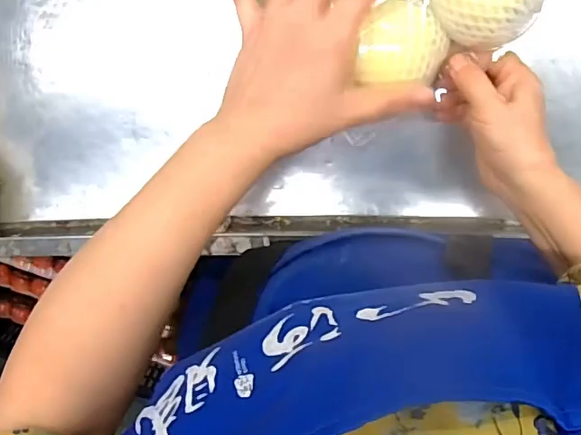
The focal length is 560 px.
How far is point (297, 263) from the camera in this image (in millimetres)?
354

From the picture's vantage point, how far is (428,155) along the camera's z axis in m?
0.445

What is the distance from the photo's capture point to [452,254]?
339 mm

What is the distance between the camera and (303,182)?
99.6cm

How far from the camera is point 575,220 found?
326mm
